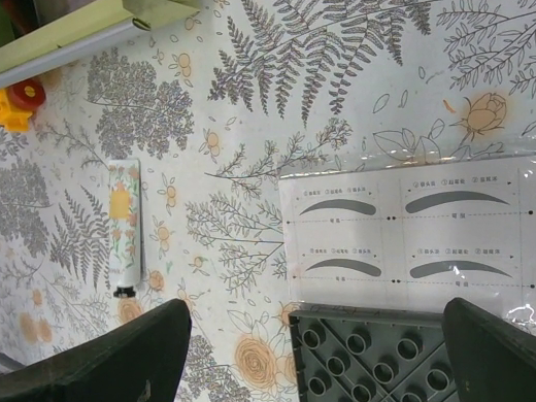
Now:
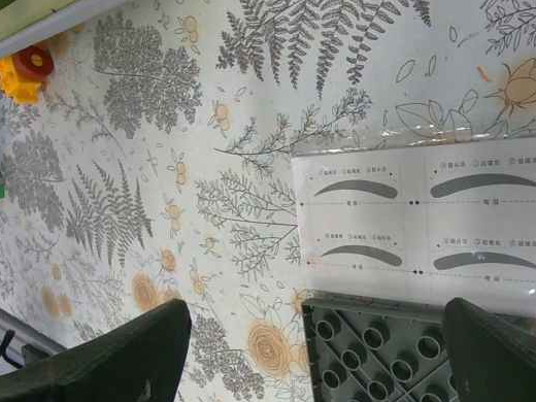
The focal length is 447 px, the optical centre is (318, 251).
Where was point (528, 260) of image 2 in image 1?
[492, 266]
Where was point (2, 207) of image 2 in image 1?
out of view
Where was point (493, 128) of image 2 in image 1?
[458, 151]
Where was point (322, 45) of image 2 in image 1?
[306, 81]
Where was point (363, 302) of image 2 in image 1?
[346, 311]
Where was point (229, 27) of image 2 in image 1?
[221, 63]
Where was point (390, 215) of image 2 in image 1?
[370, 230]
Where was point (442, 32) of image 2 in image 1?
[412, 71]
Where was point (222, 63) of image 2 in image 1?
[213, 95]
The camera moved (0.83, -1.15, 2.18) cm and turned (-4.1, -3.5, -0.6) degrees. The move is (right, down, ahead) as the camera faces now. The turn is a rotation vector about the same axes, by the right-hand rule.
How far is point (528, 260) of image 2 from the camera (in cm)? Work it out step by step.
Same point in image 1: (492, 266)
Lens distortion: small
With the camera's turn undone = (492, 266) rotated by (4.1, 3.5, 0.6) degrees = (524, 236)
Shift in y = 236 - 260 = -24 px
Pixels from centre = 236 - 251 = -15 px
Depth = (focal length * move down - pixels from centre * move ahead) / shift = (447 * (-1.15) - (-15) * 2.18) / (-24) = (-514.05 - (-32.7)) / (-24) = -481.35 / (-24) = 20.1 cm
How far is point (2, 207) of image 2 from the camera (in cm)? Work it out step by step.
Same point in image 1: out of view, so can't triangulate
Depth by eye ≈ 54.7 cm
